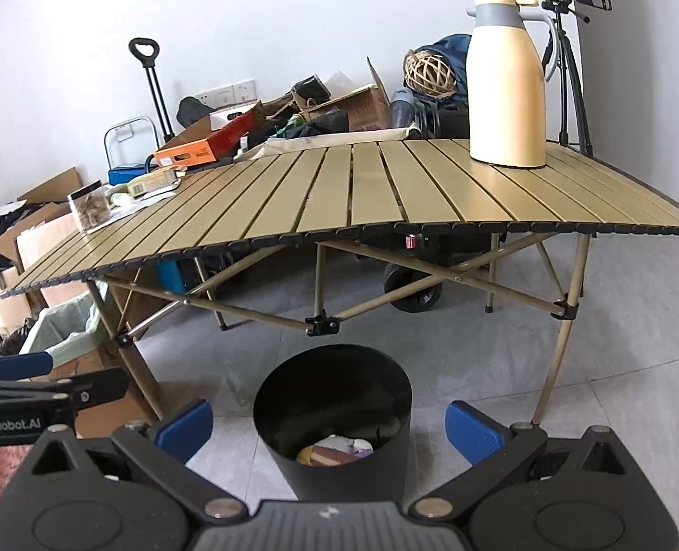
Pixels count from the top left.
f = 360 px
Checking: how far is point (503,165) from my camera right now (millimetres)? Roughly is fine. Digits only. 544
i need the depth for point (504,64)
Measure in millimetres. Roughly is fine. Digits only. 455
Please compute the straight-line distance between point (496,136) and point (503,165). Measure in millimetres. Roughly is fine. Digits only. 52
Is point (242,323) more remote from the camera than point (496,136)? Yes
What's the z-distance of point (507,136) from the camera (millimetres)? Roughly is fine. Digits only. 515
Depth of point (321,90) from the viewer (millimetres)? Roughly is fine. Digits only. 1137
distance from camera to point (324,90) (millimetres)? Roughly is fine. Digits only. 1140
